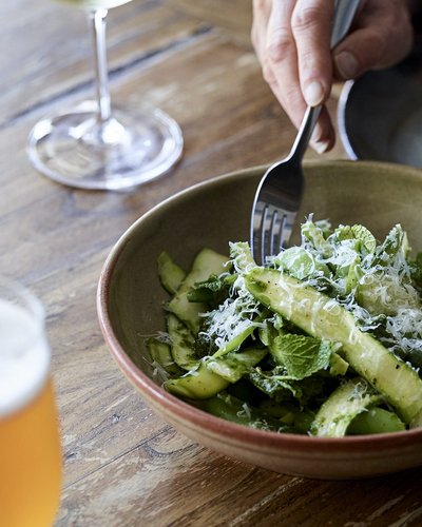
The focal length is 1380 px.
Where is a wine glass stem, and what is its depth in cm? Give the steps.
Location: (100, 63)
Edge pixels: (97, 10), (104, 122)
Apparent size = sqrt((104 - 97)^2 + (122 - 10)^2) = 112 px
Real size: about 5.9 cm
Distance = focal length * real size / apparent size = 1380 * 5.9 / 112 = 72.7 cm
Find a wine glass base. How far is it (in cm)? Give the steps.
Location: (108, 151)
Edge pixels: (27, 150), (183, 144)
Apparent size = sqrt((183 - 27)^2 + (150 - 144)^2) = 156 px
Real size: about 8.2 cm
Distance = focal length * real size / apparent size = 1380 * 8.2 / 156 = 72.5 cm
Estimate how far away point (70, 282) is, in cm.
62.6
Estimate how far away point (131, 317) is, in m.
0.551
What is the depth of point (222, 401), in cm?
52.3
